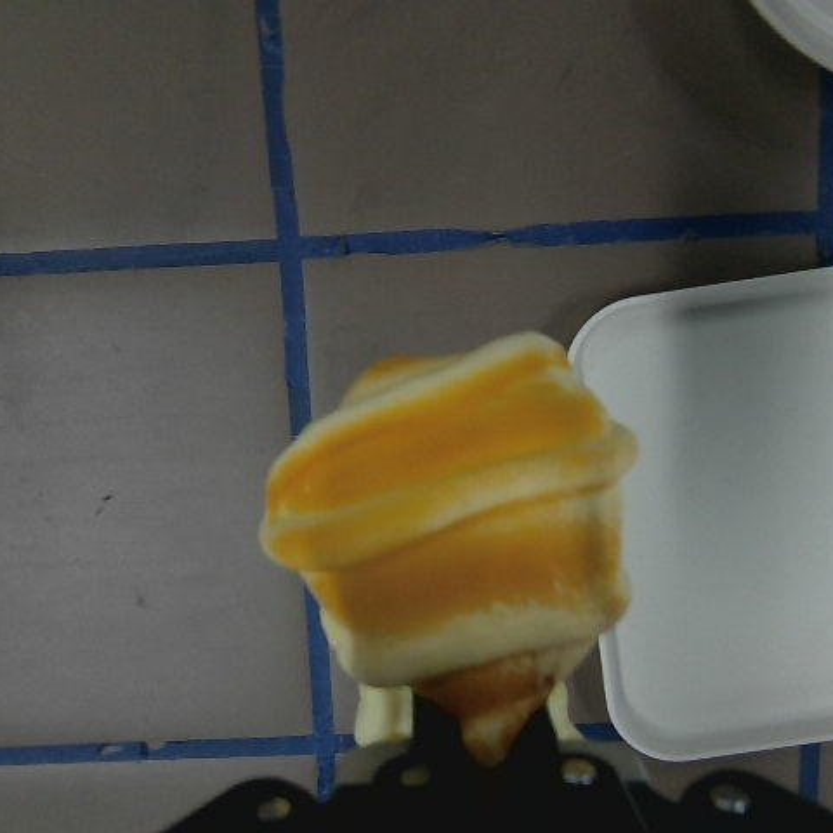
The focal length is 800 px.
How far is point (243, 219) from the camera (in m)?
0.354
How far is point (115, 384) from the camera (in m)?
0.365
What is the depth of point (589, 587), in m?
0.128
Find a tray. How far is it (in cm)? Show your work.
Position in the image: (793, 403)
Edge pixels: (764, 278), (811, 739)
Apparent size = √((811 - 764)² + (739 - 278)²) = 463 px
True size ≈ 22.4 cm
Depth = focal length × true size / apparent size = 800 × 22.4 / 463 = 38.7 cm
